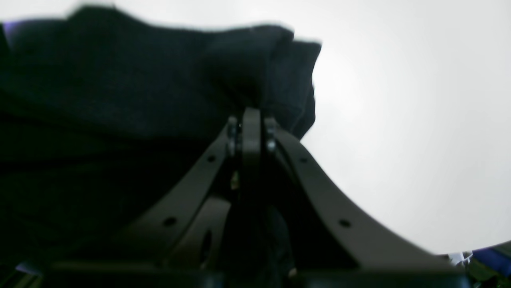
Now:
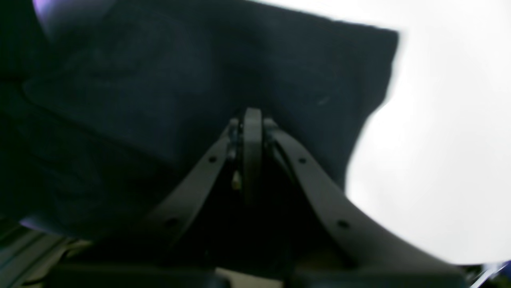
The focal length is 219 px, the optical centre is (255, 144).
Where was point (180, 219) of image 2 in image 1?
on the gripper
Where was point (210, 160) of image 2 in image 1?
on the gripper
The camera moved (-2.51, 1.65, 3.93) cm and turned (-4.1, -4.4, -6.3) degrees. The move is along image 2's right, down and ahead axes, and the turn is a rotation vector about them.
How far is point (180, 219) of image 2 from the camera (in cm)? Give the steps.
In image 1: it moves with the camera, so can't triangulate
Depth by eye ≈ 5.8 cm
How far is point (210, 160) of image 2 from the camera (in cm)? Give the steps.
In image 1: it moves with the camera, so can't triangulate
Depth by eye ≈ 8.7 cm
